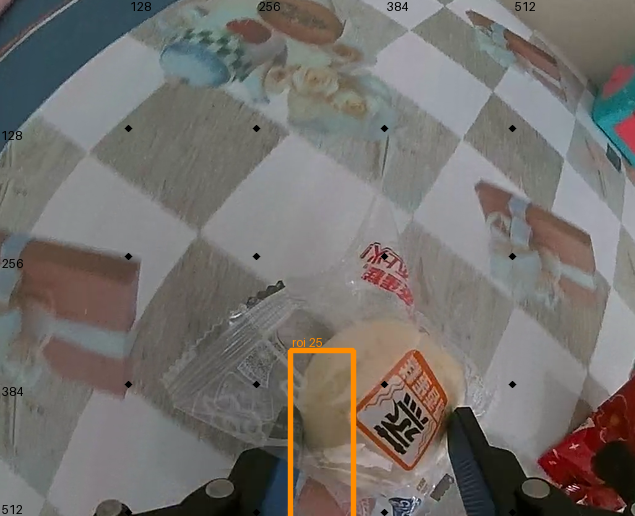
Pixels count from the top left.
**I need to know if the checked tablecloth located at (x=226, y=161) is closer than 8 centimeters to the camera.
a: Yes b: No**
b

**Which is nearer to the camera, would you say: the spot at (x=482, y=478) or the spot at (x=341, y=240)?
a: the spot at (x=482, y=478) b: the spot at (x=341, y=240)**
a

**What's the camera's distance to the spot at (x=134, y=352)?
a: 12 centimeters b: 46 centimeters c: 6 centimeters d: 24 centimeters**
a

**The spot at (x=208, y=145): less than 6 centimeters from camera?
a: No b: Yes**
a

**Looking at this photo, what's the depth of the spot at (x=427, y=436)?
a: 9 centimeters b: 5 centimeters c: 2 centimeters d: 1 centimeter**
a

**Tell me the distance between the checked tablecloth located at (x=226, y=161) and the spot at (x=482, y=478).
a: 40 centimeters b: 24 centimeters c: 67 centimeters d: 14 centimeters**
d

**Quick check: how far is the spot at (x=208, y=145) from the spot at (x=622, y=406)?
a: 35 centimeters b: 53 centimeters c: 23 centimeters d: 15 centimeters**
c

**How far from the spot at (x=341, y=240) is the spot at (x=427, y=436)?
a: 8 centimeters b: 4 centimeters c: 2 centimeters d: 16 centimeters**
a

